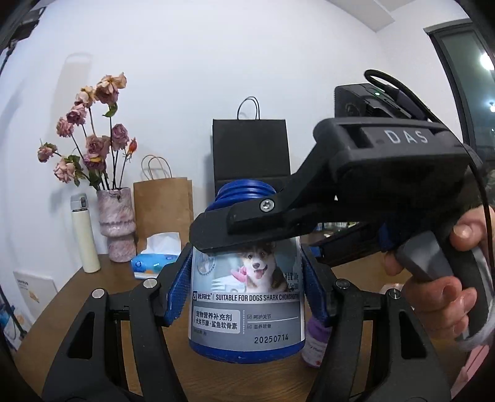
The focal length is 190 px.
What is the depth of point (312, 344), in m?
0.17
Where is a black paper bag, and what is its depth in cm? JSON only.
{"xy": [250, 151], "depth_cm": 58.8}
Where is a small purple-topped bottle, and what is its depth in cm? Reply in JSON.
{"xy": [315, 343], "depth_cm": 16.3}
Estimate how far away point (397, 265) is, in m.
0.09
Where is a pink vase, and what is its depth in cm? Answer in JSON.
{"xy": [117, 222], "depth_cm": 47.5}
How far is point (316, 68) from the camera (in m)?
0.80
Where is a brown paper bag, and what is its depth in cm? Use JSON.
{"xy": [164, 210], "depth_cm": 56.4}
